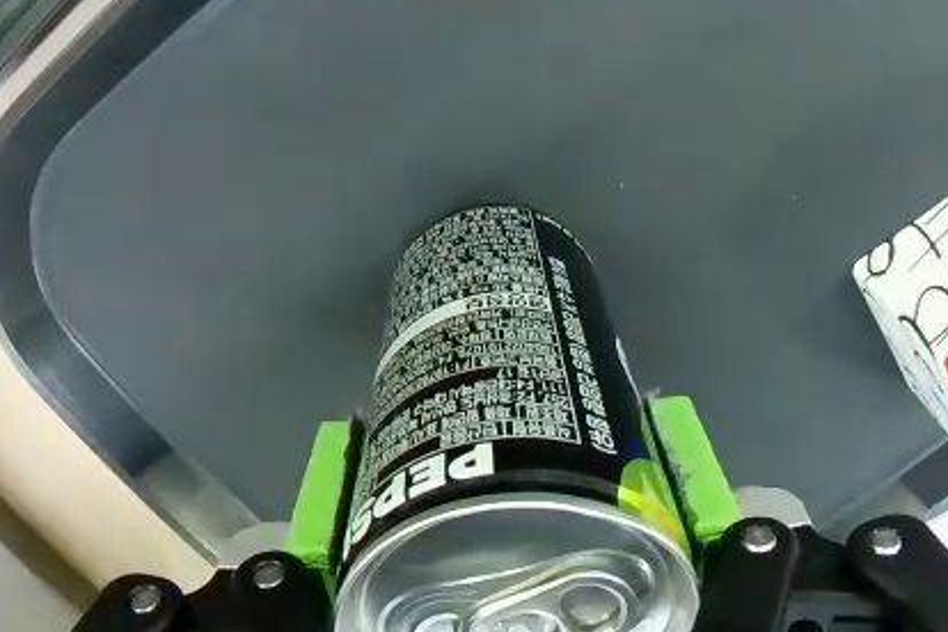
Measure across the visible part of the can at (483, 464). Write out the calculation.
True size ≈ 4.4 cm
Opposite edges: (360, 464), (660, 464)
Apparent size = 660 - 360 = 300 px
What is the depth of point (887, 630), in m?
0.084
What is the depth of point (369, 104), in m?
0.199
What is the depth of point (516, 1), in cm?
19.0
